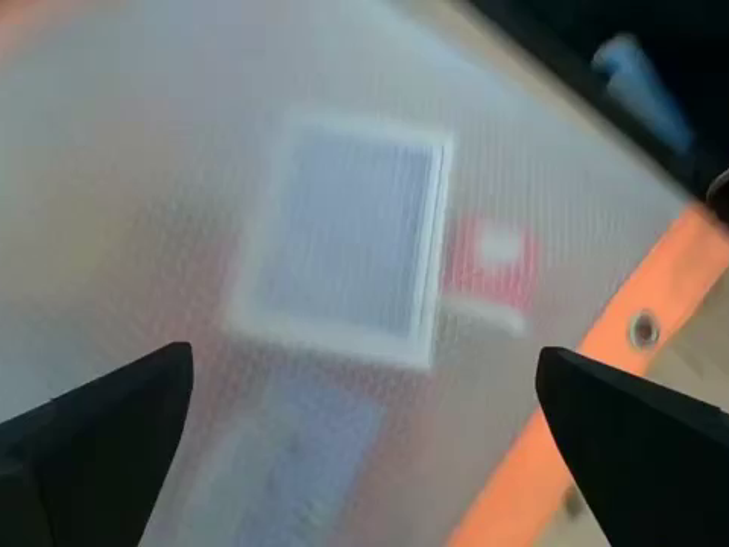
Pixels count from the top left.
### How far is the white card located at (351, 236) in front of your fingers, counting only the gripper's forward direction?
1) 8.2 inches
2) 13.4 inches
3) 5.0 inches
3

